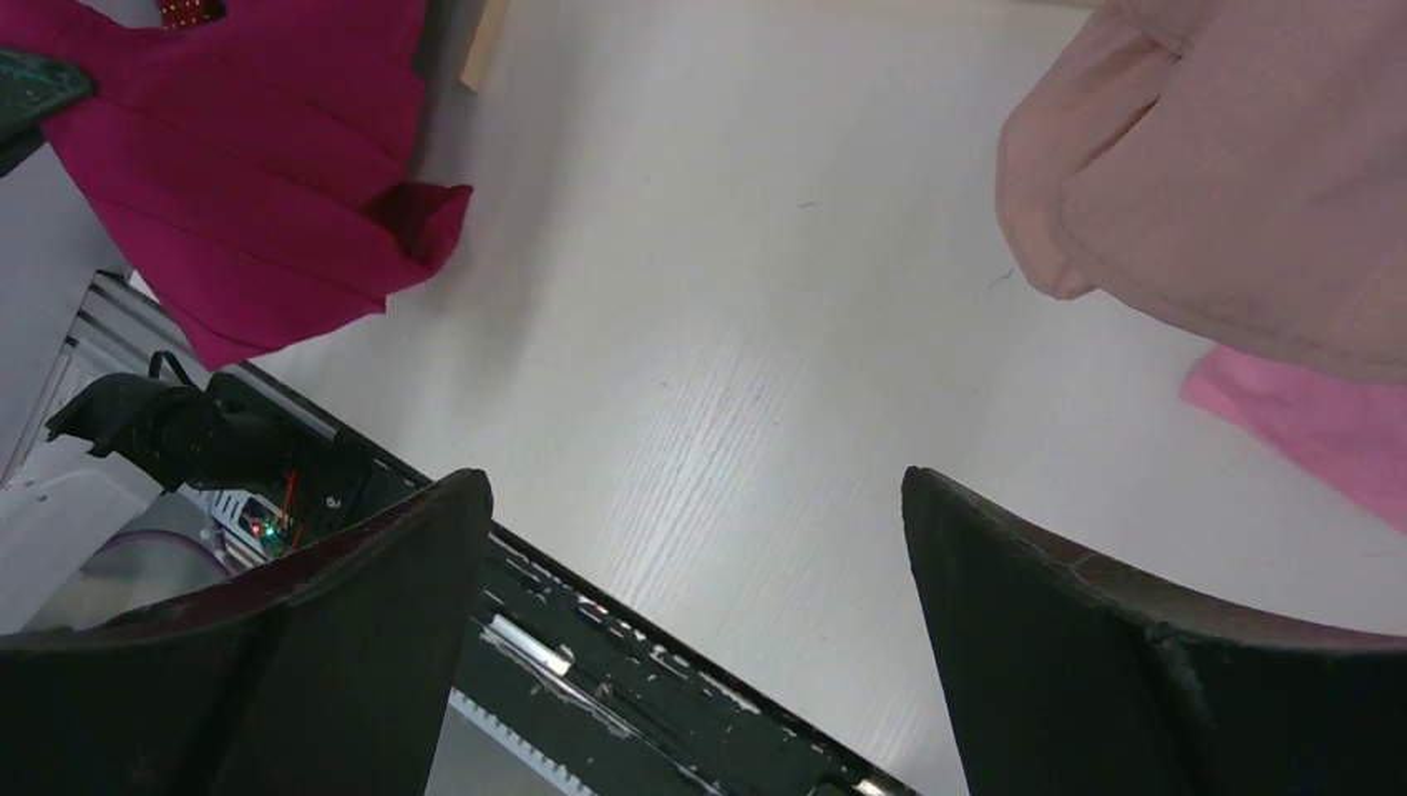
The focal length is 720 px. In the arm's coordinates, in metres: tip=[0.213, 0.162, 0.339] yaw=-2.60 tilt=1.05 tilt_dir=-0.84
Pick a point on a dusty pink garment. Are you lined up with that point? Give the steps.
Dusty pink garment: pixel (236, 145)
Where the gripper would land if lowered straight down: (862, 491)
Gap right in the image ≈ -0.308 m
Gap up in the image ≈ 0.188 m
Image right, in the arm's axes = (cos(yaw), sin(yaw)) = (cos(-2.60), sin(-2.60)) = (-0.857, -0.516)
Image up, in the arm's axes = (-sin(yaw), cos(yaw)) = (0.516, -0.857)
Move = gap right · image right + gap up · image up = -0.308 · (-0.857, -0.516) + 0.188 · (0.516, -0.857) = (0.361, -0.002) m
New position = tip + move = (0.213, 0.162) + (0.361, -0.002) = (0.574, 0.160) m
Length of the move = √(0.361² + (-0.002)²) = 0.361 m
Lined up (within 0.02 m)? 0.361 ≥ 0.02, so no
